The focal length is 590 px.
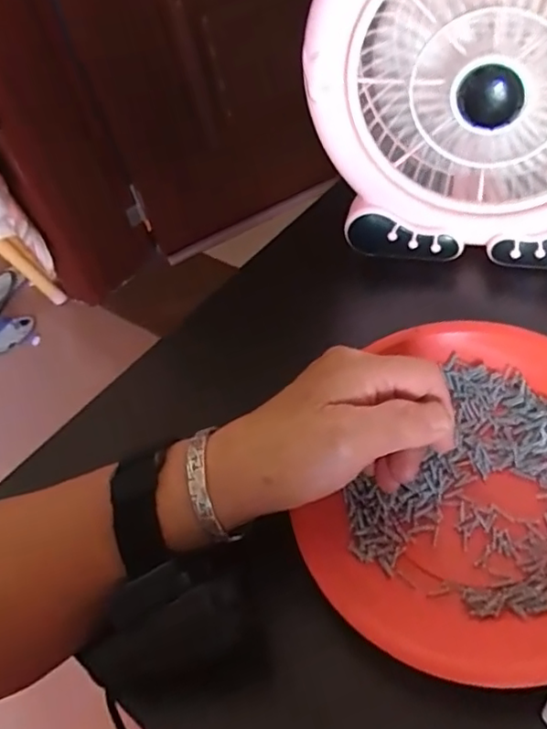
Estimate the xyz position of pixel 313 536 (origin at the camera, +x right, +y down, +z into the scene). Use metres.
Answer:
(0.022, 0.085, 0.315)

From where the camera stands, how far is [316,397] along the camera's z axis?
27.8 cm

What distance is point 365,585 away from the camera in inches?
12.16

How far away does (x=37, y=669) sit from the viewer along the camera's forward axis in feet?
1.07

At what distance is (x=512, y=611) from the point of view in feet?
0.96

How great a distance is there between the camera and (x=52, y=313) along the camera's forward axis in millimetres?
1648

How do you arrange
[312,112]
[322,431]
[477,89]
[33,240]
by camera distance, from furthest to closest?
[33,240], [312,112], [477,89], [322,431]

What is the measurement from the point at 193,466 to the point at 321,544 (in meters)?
0.08

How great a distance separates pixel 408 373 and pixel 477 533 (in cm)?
9.9

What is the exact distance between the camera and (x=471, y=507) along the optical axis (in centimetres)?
32.8

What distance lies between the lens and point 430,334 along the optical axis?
379 millimetres

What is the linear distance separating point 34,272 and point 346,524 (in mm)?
1457

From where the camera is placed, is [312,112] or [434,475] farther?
[312,112]

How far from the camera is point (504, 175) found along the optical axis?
0.44 m

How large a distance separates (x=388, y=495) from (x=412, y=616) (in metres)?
0.06

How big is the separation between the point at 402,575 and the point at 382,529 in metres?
0.03

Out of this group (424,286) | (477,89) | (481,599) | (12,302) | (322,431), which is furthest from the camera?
(12,302)

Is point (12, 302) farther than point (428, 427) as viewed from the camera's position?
Yes

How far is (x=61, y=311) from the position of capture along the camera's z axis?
5.404 ft

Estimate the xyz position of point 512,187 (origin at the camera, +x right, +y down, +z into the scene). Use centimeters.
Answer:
(19.5, -14.3, 45.3)

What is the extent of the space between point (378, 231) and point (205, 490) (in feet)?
0.82

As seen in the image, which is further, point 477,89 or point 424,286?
point 424,286

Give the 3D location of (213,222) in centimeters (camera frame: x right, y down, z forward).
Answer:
(-16.9, -41.0, 170.2)
